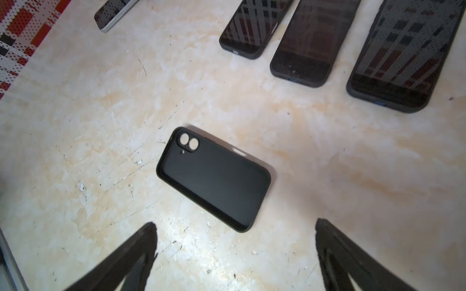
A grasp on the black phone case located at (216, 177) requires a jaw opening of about 75mm.
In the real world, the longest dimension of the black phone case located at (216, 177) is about 151mm.
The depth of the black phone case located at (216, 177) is 209mm.
